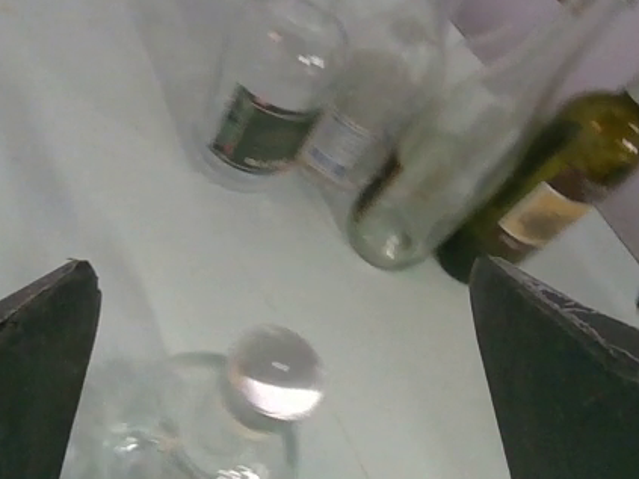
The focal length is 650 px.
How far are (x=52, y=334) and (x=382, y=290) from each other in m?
0.46

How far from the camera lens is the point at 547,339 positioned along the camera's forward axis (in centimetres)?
10.8

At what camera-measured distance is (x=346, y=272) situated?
55.6 cm

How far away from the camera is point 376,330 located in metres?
0.54

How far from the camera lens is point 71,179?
0.49 metres

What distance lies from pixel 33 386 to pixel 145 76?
0.51 m

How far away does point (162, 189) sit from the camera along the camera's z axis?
0.52 metres

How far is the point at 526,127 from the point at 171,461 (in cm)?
32.4

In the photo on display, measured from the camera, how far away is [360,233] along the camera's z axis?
55.8cm

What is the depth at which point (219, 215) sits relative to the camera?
0.53m

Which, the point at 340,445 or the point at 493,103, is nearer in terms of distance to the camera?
the point at 493,103

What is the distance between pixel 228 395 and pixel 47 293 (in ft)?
0.36

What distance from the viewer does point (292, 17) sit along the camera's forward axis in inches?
17.43

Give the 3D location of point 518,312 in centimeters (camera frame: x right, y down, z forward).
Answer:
(3.6, 1.3, 12.1)

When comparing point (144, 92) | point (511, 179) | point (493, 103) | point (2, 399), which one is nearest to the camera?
point (2, 399)

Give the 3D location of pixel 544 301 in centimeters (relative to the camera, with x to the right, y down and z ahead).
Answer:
(3.8, 1.0, 11.3)

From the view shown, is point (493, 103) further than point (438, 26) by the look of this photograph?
No

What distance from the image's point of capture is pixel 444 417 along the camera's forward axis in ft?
1.71

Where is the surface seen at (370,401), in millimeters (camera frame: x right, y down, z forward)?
(38, 121, 502)

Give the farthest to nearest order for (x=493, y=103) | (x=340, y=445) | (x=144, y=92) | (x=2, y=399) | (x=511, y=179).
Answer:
1. (x=144, y=92)
2. (x=511, y=179)
3. (x=340, y=445)
4. (x=493, y=103)
5. (x=2, y=399)

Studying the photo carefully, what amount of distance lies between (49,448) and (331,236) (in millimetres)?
458

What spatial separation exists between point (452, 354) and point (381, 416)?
95 mm

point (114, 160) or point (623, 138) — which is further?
point (114, 160)
